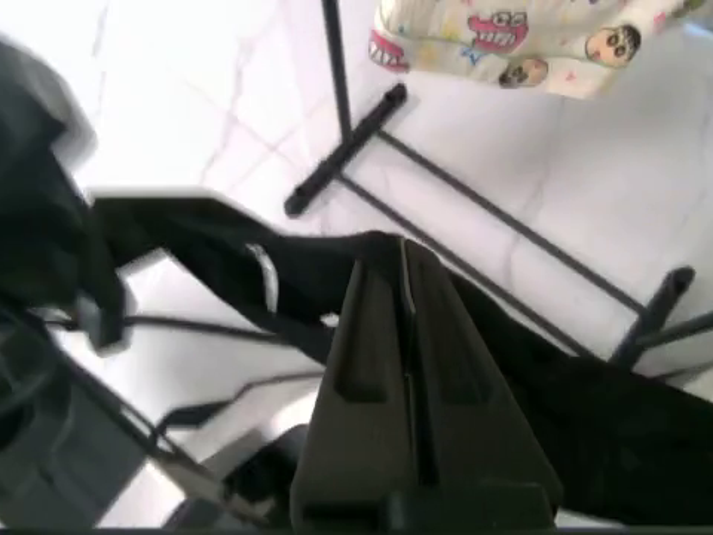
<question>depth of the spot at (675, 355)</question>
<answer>About 34.9 inches</answer>
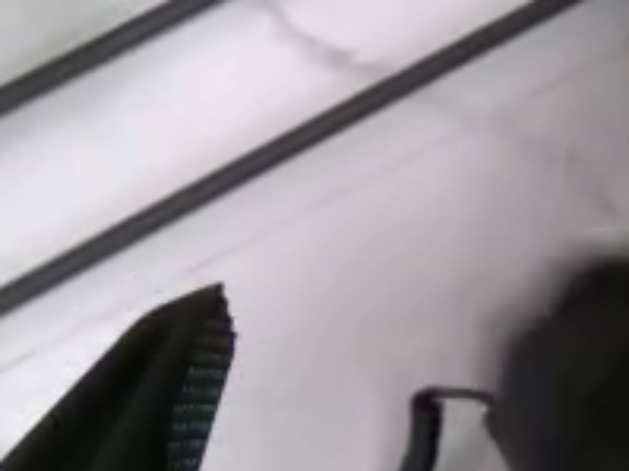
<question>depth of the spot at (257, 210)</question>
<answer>About 32.0 inches</answer>
